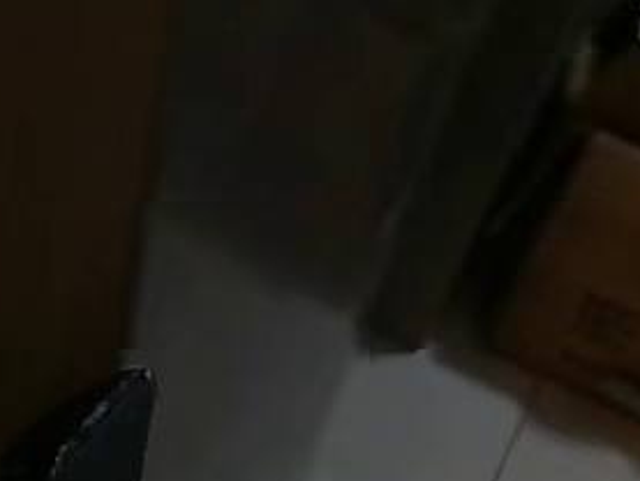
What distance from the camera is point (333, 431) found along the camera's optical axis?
969mm

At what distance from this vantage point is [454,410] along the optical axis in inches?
40.50

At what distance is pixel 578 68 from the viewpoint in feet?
3.360

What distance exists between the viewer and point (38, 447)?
8.6 cm

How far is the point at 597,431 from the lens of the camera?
3.465 ft

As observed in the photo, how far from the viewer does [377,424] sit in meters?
0.990

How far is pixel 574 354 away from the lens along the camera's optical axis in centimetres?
105.8

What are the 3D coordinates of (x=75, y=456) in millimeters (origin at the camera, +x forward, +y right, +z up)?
(85, -22, -20)

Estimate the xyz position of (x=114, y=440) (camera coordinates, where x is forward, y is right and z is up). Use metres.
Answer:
(0.097, -0.021, -0.021)

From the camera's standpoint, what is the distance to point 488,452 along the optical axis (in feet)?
3.273

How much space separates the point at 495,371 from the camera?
1092mm

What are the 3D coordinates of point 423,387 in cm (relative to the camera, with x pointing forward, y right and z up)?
(104.5, 11.9, -16.9)
